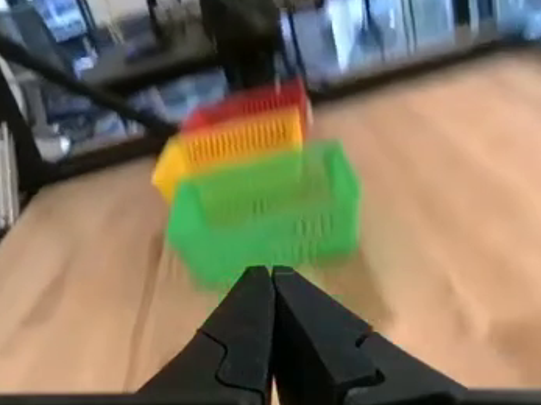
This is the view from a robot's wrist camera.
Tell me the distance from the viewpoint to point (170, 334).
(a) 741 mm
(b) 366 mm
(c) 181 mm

(b)

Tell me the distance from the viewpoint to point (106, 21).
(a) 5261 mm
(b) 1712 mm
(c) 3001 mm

(c)

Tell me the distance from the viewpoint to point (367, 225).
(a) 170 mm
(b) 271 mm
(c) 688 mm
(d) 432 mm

(d)

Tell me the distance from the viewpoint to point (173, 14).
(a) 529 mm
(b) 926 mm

(a)

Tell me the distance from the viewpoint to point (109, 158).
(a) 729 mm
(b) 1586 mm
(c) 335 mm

(a)

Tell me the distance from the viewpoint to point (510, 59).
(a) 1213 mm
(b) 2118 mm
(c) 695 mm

(c)

